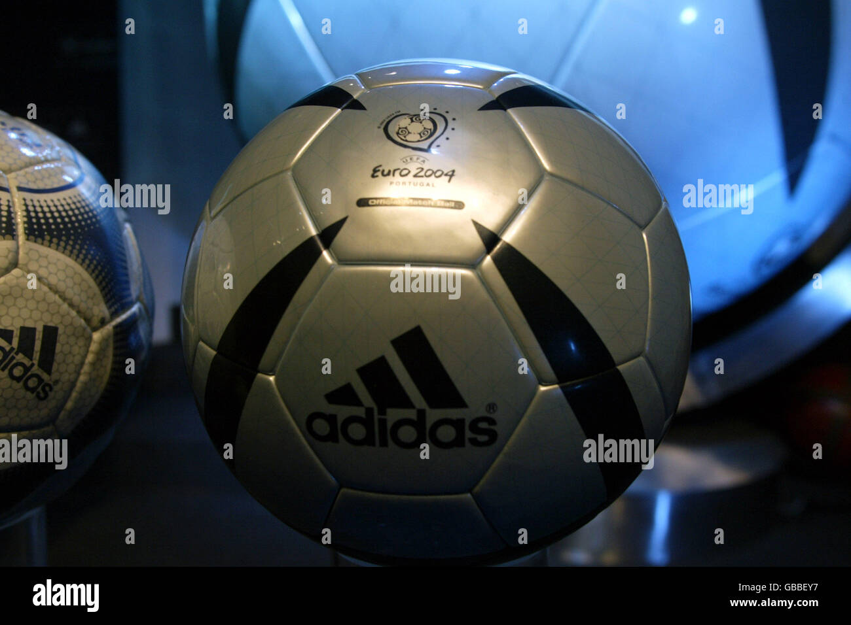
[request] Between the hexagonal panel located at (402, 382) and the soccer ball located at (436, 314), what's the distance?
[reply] about 3.0 centimetres
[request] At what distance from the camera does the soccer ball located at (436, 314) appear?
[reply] about 37.0 centimetres
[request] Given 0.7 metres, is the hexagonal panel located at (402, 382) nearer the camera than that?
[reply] yes
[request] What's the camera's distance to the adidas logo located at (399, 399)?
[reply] about 37.5 centimetres
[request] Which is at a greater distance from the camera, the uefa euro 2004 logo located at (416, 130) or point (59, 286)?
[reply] point (59, 286)
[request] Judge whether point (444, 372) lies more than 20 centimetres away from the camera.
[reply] yes
